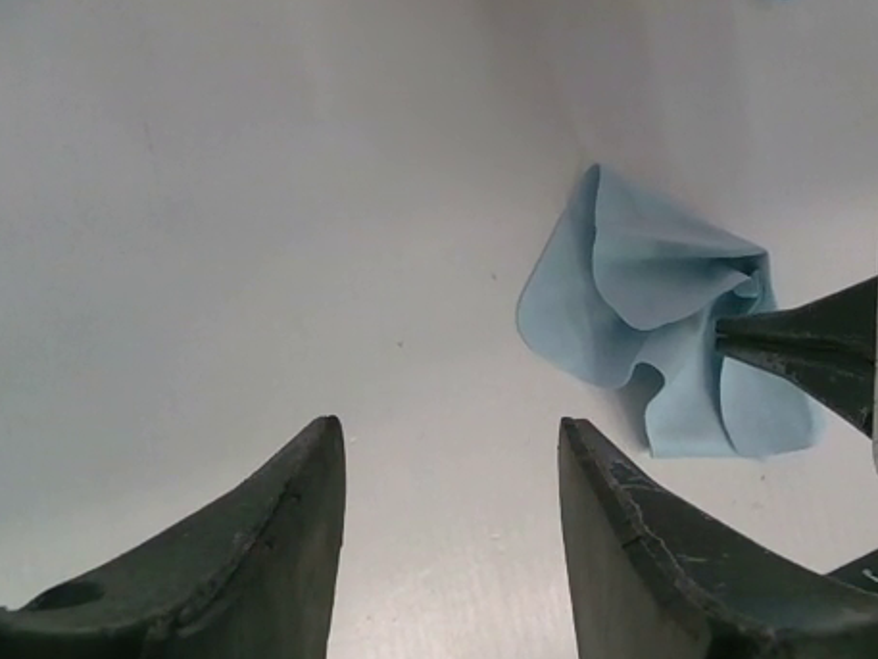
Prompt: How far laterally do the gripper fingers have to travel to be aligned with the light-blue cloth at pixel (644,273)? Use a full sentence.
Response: Taken left-right from the claw, the light-blue cloth at pixel (644,273) is located 6.4 centimetres right.

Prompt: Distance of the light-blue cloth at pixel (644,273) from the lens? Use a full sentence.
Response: In camera coordinates, the light-blue cloth at pixel (644,273) has a depth of 27.9 centimetres.

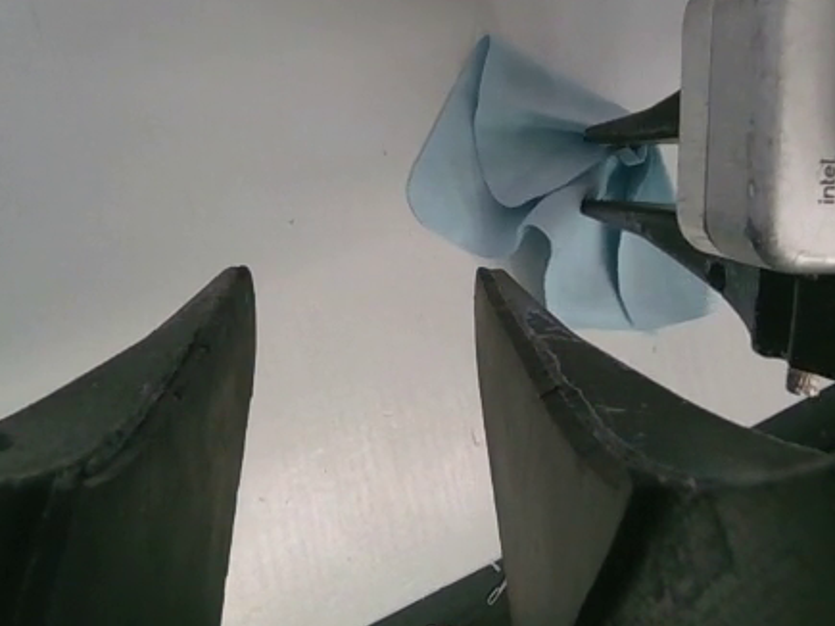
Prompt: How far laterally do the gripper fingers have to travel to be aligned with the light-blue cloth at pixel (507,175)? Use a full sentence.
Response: Taken left-right from the claw, the light-blue cloth at pixel (507,175) is located 4.7 centimetres right.

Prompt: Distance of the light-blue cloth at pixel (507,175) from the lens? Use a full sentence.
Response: In camera coordinates, the light-blue cloth at pixel (507,175) has a depth of 27.8 centimetres.

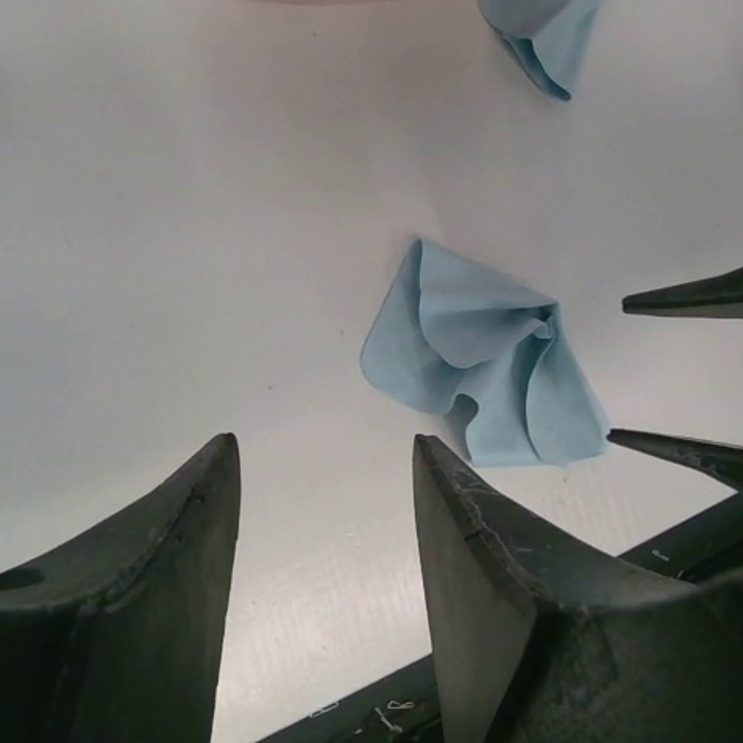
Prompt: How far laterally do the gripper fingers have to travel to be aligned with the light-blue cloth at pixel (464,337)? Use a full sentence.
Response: Taken left-right from the claw, the light-blue cloth at pixel (464,337) is located 5.9 centimetres right.

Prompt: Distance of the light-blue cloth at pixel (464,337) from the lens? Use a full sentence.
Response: In camera coordinates, the light-blue cloth at pixel (464,337) has a depth of 29.2 centimetres.

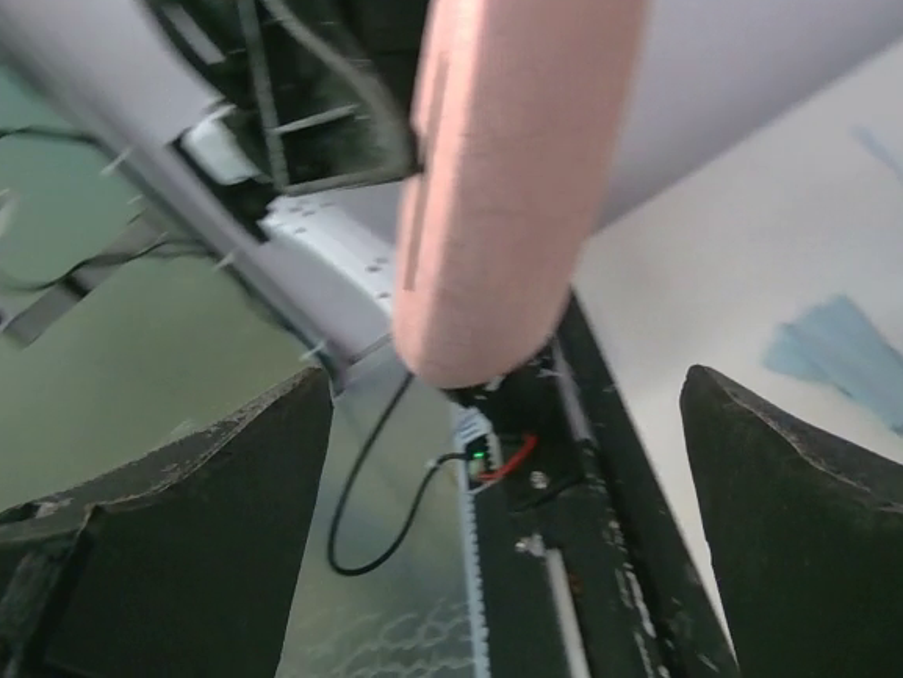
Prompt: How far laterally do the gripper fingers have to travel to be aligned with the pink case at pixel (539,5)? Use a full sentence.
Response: Taken left-right from the claw, the pink case at pixel (539,5) is located 0.8 centimetres right.

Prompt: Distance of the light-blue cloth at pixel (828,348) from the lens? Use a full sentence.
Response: In camera coordinates, the light-blue cloth at pixel (828,348) has a depth of 49.0 centimetres.

